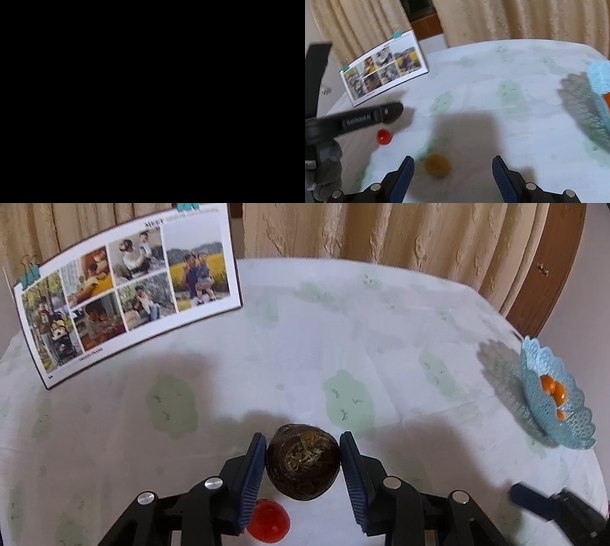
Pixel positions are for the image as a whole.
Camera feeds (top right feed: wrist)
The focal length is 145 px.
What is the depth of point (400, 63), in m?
0.382
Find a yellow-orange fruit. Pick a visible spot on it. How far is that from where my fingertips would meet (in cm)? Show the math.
Where the fingertips would meet: at (453, 162), depth ≈ 12.9 cm
Yellow-orange fruit: at (437, 165), depth ≈ 14.8 cm
Ahead = object depth − fingertip depth = 14.8 − 12.9 = 1.9 cm
Right of the fingertips ≈ -1.6 cm
Down from the fingertips ≈ 1.0 cm
Distance = √(ahead² + right² + down²) = √(1.9² + (-1.6)² + 1.0²) = 2.7 cm
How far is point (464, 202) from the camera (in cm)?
12.9
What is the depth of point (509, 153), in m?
0.152
